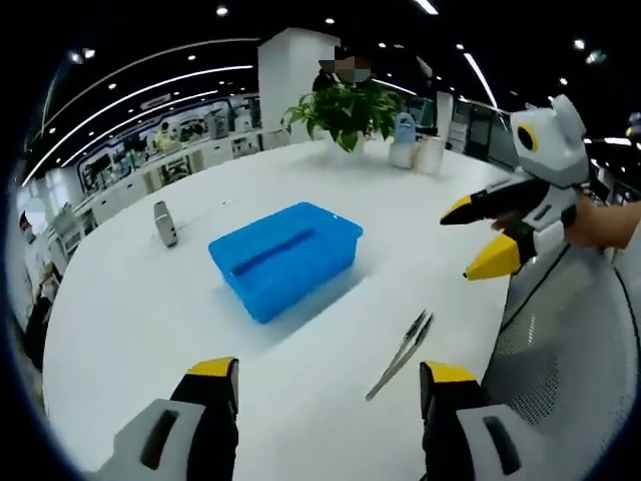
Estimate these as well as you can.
Tell me the distance between the camera and the spot at pixel (455,101). I need it in mm. Roughly is fine. Answer: 3377
Tell me the distance between the camera and the spot at pixel (185,203). I need it in mm. Roughly is fine. Answer: 487
Tell me the distance between the camera and the spot at pixel (277,248). I need it in mm. Roughly is fine. Answer: 307
